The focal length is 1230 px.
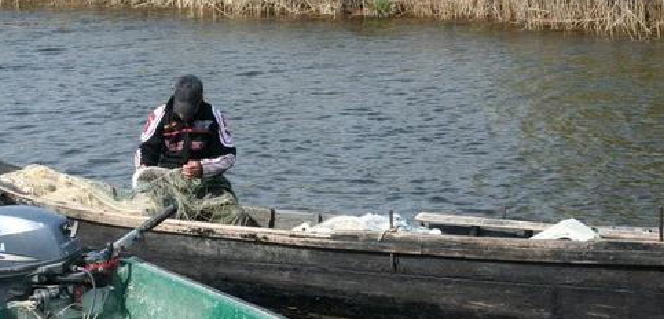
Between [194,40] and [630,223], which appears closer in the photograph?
[630,223]

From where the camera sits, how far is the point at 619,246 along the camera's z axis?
7451mm

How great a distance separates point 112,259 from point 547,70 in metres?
11.2

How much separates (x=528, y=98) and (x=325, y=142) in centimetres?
328

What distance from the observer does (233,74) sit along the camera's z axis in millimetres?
18098

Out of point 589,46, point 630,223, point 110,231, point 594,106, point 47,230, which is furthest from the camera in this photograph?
point 589,46

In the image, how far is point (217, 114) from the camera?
9.15 meters

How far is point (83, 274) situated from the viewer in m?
7.10

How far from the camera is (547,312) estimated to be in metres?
7.80

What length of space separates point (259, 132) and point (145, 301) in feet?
24.5

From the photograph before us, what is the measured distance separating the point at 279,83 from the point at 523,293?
32.8ft

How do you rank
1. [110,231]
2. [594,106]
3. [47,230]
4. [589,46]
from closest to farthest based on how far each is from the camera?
[47,230], [110,231], [594,106], [589,46]

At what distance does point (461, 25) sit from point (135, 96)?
21.3 feet

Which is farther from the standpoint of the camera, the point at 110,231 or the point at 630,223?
the point at 630,223

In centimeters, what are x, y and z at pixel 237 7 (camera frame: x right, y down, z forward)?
(-175, -280, 2263)

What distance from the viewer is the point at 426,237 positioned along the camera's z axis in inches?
311

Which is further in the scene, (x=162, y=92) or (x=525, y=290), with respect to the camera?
(x=162, y=92)

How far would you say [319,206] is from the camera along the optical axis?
11.8 metres

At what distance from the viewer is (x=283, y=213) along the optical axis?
370 inches

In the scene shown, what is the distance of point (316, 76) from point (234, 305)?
11.1 metres

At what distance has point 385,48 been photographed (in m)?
19.6

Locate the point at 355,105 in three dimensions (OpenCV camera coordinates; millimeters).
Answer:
(304, -708, 16005)

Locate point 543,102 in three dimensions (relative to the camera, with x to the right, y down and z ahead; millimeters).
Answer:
(2730, -735, 15854)
